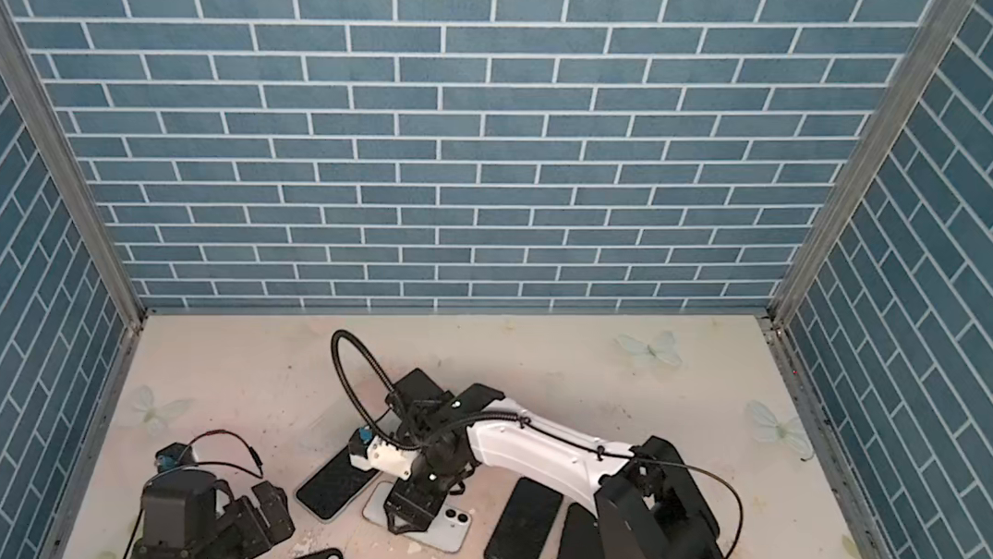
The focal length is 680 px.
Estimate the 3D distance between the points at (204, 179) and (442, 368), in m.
0.482
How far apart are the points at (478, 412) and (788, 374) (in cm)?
73.2
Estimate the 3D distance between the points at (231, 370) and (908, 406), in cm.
103.6
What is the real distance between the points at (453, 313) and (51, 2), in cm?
74.1
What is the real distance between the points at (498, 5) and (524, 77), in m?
0.103
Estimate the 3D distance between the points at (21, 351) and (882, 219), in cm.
125.3
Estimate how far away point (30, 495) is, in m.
0.961
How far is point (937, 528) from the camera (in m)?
0.902
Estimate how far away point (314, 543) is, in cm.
95.1
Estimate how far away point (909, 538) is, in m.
0.954
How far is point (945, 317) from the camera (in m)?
0.884
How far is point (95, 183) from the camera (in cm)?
106.1
